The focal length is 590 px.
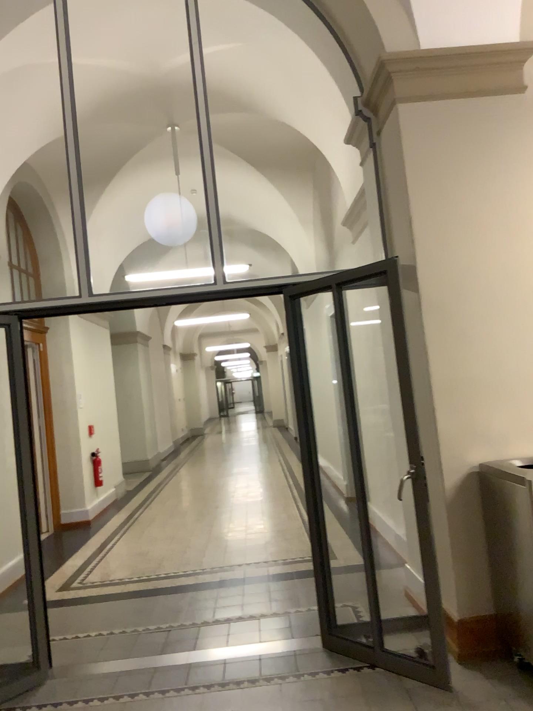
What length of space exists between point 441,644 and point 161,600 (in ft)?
7.29

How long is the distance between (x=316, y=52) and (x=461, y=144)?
4.82 ft

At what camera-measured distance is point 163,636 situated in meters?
3.76

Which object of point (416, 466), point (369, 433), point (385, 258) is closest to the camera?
point (416, 466)

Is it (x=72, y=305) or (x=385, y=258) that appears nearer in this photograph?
(x=385, y=258)

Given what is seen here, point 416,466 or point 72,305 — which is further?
point 72,305

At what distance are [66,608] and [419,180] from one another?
12.5ft

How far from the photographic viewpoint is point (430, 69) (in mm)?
3271

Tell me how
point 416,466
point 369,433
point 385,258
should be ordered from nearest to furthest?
point 416,466 < point 385,258 < point 369,433

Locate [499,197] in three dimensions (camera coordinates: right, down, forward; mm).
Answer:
(1294, -830, 3271)

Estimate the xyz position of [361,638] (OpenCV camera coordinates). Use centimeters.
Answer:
(52, 157, 320)

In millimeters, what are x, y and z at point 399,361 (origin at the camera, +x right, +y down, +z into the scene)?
(662, 66, 2920)

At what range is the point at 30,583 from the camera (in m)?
3.44

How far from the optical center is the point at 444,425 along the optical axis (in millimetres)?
3180

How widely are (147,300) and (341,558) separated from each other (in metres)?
2.48

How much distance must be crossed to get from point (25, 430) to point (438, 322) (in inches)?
95.9

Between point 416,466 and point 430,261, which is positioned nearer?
point 416,466

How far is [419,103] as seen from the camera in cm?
328

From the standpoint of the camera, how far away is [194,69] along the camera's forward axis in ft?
12.4

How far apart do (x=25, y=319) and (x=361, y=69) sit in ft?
8.39

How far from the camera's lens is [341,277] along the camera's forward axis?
3.16 meters

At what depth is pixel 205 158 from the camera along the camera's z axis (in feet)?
12.2

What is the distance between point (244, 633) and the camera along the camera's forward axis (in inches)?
145
